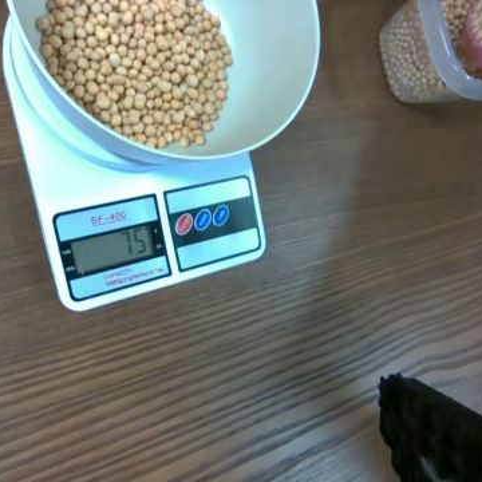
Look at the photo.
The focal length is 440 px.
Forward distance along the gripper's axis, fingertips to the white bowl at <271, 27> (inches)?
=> 9.1in
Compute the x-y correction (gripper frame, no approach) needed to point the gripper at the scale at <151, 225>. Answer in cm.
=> 2.5cm left and 4.4cm down
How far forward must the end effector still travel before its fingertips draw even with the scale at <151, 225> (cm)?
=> 19.1cm
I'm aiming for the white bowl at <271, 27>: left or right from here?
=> Right
